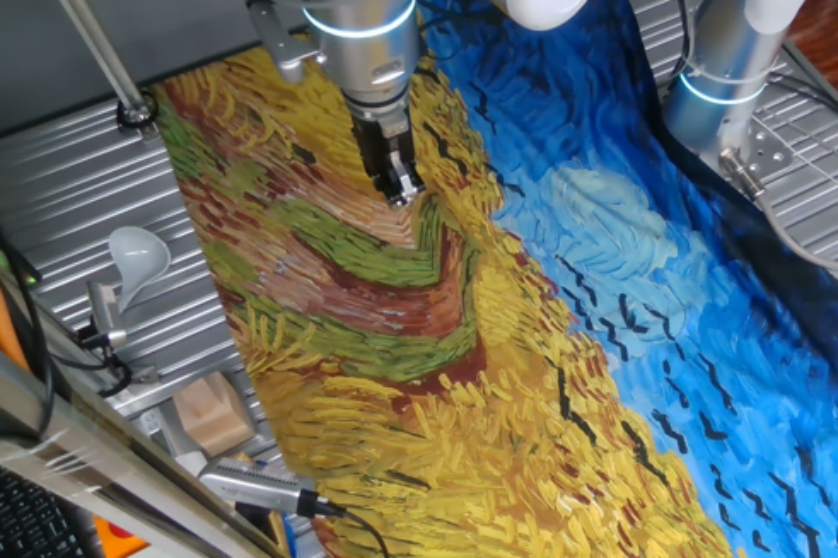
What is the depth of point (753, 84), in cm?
105.9
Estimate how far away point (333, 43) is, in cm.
70.1
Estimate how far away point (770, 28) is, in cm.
96.5
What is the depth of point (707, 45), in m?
1.01
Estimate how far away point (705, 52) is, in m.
1.02
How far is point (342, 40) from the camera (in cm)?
69.9
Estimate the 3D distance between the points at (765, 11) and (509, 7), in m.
0.42
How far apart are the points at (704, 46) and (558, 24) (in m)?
0.42
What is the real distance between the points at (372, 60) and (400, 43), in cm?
2.9
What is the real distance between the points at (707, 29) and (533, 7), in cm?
44.6
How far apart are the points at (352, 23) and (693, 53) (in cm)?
53.7
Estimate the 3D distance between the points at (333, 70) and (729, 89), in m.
0.56
